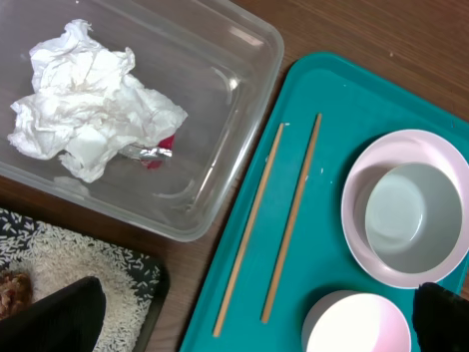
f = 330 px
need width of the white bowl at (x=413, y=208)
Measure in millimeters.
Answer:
It measures about 109 mm.
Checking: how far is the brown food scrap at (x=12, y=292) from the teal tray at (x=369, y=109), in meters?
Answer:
Estimated: 0.413 m.
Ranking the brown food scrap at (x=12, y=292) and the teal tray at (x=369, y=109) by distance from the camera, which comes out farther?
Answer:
The teal tray, I'd say.
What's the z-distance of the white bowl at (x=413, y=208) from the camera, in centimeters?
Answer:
Looks like 39.4 cm.
